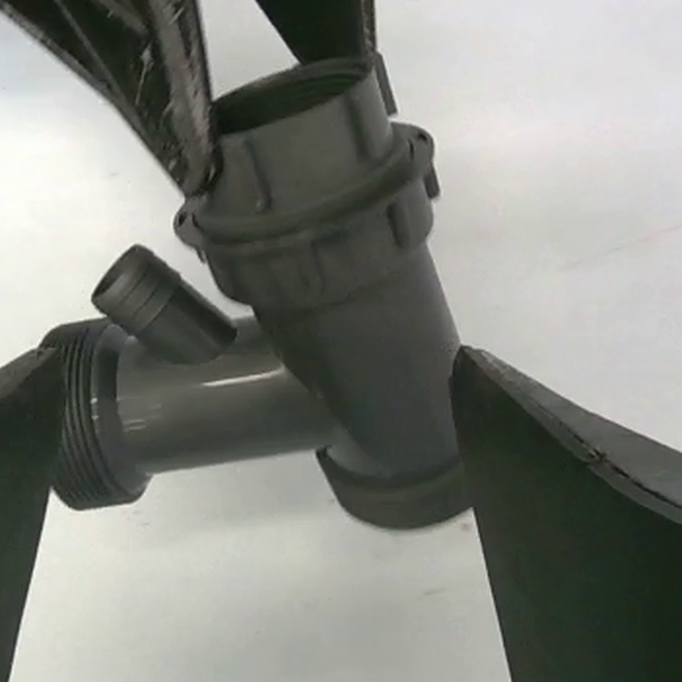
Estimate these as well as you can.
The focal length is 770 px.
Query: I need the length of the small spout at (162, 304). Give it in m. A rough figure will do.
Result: Maybe 0.04 m.
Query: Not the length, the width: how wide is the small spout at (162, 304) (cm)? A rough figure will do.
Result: I'd put it at 2 cm.
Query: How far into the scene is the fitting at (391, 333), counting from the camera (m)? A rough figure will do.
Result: About 0.19 m from the camera.
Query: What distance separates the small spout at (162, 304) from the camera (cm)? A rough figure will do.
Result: Roughly 20 cm.
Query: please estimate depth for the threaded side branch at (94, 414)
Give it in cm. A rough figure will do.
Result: The threaded side branch at (94, 414) sits about 21 cm away.
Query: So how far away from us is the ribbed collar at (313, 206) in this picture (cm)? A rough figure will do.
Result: 17 cm or so.
